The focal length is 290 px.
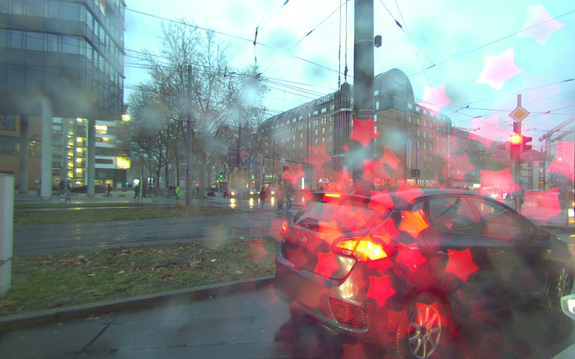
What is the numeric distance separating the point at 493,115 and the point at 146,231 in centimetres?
1255

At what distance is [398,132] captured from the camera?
68473 mm

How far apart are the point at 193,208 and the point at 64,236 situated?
9584mm

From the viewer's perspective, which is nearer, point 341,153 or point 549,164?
point 341,153

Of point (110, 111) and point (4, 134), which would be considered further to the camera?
point (4, 134)

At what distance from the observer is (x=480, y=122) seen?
35.0 feet

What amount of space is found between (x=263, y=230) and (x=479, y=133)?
28.0 feet

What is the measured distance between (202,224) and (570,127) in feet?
42.1

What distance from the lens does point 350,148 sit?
20.1 ft

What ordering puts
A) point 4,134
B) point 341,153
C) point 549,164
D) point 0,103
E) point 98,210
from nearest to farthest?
point 341,153
point 549,164
point 98,210
point 0,103
point 4,134

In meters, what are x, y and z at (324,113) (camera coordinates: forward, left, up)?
(6.13, -0.72, 1.36)

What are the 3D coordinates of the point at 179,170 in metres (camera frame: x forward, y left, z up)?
(20.24, 7.59, 0.75)

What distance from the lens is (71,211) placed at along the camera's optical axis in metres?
15.2

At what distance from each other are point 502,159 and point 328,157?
305 inches

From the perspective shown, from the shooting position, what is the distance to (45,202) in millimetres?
23859

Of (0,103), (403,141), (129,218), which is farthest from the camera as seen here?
(403,141)

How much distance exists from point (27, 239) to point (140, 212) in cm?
799

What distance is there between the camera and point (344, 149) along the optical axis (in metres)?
6.11

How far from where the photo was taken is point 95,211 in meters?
15.9

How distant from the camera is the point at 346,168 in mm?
6070

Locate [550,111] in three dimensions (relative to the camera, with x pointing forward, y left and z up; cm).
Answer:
(953, -844, 218)

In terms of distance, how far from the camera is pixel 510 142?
28127 mm
